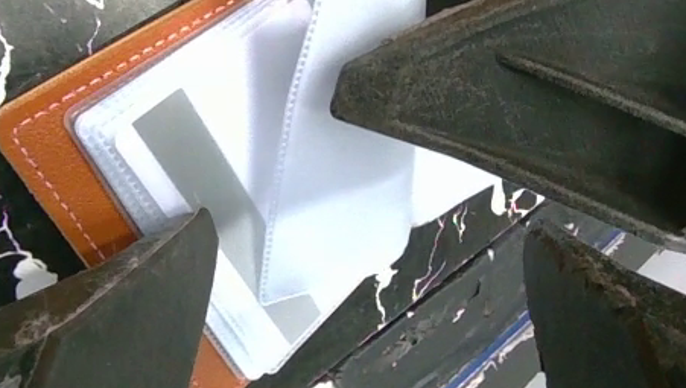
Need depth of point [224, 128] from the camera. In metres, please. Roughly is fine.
0.15

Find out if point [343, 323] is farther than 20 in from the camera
no

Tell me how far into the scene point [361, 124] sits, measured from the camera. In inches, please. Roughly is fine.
5

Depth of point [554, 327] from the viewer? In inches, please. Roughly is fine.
5

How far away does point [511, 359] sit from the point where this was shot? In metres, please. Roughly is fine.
0.34

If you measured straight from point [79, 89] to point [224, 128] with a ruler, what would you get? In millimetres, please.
31

